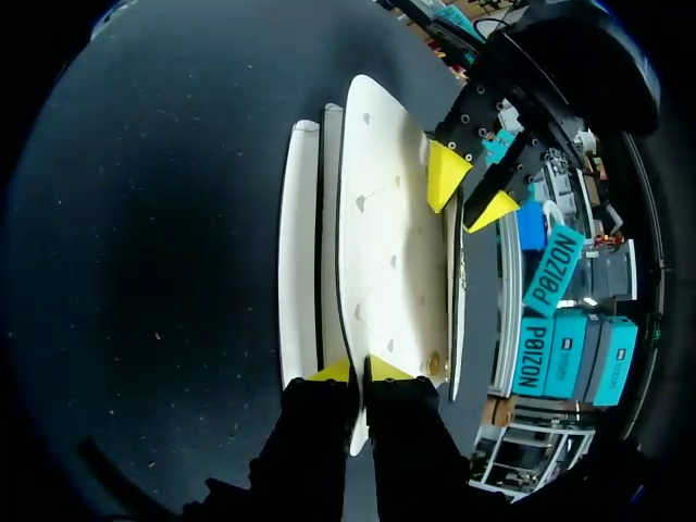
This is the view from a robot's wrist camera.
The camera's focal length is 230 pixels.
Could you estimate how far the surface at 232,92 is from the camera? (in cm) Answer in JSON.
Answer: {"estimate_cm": 10.0}
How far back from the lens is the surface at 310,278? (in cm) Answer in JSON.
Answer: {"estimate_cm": 13.8}
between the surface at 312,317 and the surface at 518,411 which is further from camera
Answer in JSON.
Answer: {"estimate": "surface at 518,411"}
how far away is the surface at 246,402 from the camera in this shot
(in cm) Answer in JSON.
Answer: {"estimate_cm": 10.6}
